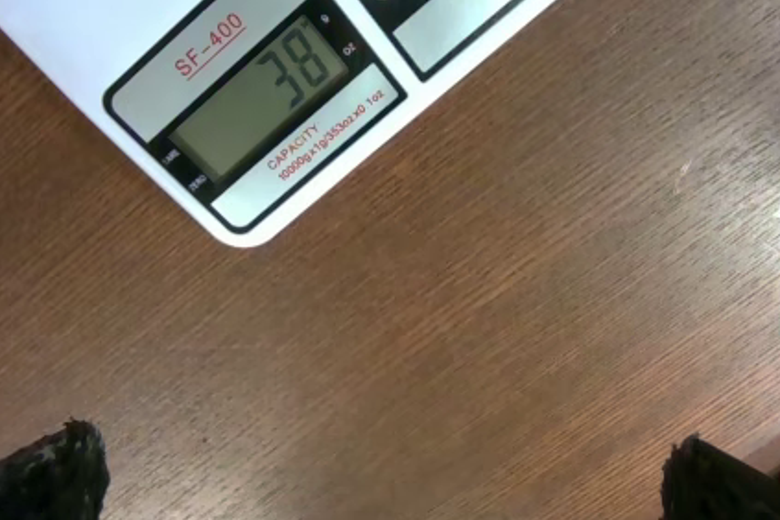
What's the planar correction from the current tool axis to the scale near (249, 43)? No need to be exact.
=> 4 cm left, 5 cm up.
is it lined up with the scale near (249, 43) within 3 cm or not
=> No.
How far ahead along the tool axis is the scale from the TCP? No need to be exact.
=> About 10 cm.
